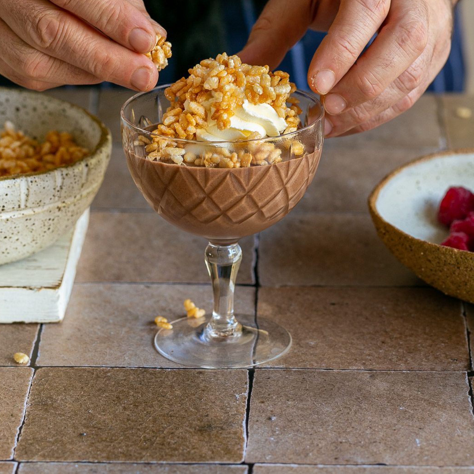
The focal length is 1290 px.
Prompt: From this vantage point, how far off is the glass foot located at x=223, y=349, in cm? Round it.
Response: 60

Prompt: Looking at this picture, how long is the dessert glass located at x=222, y=223, in cm? Round it.
Response: 13

Prompt: How far back from the lens is the dessert glass located at x=222, y=223, in cm? Round it.
Response: 57

Prompt: How far does the glass foot located at x=223, y=349 extend at its longest, in cm? Round it.
Response: 6

